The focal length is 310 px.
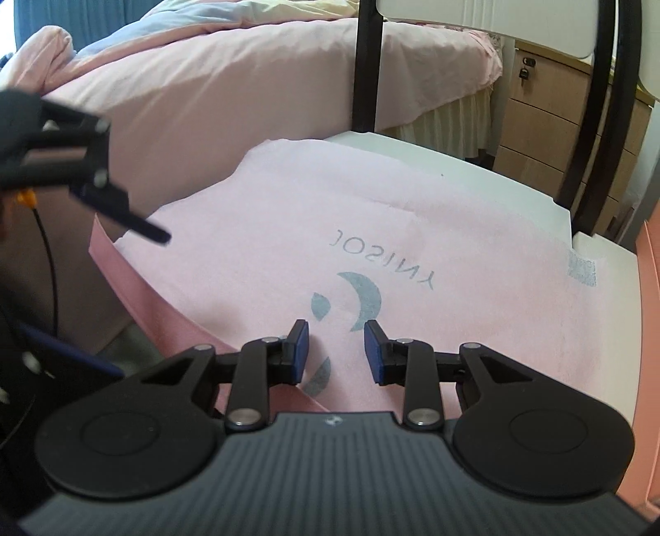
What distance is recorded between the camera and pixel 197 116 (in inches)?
11.56

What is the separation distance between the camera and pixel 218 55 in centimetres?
29.4

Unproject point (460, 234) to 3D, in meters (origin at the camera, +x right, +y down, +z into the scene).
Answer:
(0.097, -0.017, 0.226)

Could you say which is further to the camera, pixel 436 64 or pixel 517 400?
pixel 436 64

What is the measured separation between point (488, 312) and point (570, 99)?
75.3 cm

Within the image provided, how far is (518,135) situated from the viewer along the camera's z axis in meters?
0.695

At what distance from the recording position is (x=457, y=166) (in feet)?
1.200

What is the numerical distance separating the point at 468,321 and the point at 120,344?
38.2 cm

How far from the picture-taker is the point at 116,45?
24.6 centimetres

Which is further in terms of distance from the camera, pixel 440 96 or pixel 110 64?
pixel 440 96

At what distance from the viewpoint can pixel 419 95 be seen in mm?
572

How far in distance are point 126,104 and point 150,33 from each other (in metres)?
0.150

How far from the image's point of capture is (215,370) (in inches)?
3.18

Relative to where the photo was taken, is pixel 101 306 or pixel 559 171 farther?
pixel 559 171

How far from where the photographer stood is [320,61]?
37.8 cm

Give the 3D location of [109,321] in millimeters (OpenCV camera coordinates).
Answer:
(-269, 77, 289)

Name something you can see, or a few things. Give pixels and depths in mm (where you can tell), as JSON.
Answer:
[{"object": "pale pink shopping bag", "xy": [371, 231]}, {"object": "white table", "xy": [487, 173], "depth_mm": 354}, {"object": "pink bed", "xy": [206, 90], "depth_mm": 288}]

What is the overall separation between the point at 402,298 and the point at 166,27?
0.446m
